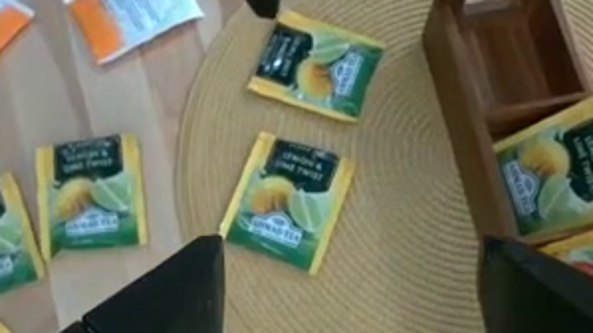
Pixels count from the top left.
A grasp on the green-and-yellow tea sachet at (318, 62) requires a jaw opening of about 7.4 centimeters.
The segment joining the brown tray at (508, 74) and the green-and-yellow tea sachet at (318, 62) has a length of 12.6 centimeters.
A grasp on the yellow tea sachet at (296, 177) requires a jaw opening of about 6.4 centimeters.
